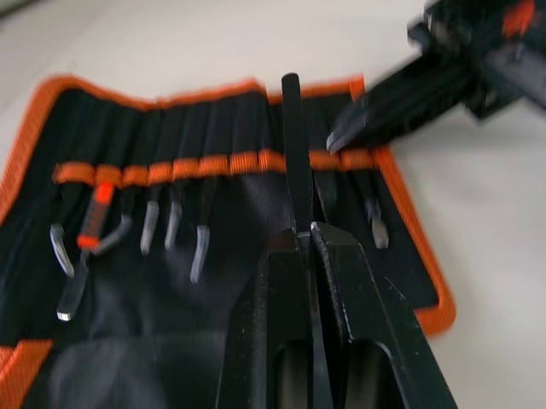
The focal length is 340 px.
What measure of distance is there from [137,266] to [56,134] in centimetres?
8.9

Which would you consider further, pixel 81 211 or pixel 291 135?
pixel 81 211

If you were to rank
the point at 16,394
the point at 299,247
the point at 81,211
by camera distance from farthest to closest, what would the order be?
the point at 81,211 > the point at 16,394 > the point at 299,247

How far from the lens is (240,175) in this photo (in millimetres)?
175

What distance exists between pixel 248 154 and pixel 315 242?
101mm

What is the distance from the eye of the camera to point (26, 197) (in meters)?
0.161

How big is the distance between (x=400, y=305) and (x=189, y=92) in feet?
0.644

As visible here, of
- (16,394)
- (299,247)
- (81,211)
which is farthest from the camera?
(81,211)

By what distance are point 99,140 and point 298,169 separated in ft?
0.420

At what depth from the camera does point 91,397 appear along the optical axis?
116mm

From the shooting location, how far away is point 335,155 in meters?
0.181

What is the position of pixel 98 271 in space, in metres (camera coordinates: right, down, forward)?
(-0.079, 0.031, 0.151)

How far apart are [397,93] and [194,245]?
0.121m

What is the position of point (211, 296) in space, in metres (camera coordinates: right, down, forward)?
(-0.026, 0.039, 0.140)

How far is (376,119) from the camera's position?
6.48 inches

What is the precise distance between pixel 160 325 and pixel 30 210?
8.8 cm

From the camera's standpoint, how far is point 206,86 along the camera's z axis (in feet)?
0.726

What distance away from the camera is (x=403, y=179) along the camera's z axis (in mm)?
173

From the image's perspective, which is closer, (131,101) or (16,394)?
(16,394)

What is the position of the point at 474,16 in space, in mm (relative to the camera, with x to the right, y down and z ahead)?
(84, -78, 137)

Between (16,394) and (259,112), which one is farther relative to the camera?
(259,112)

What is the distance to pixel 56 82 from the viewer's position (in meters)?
0.183

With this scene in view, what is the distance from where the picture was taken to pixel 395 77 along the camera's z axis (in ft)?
0.544
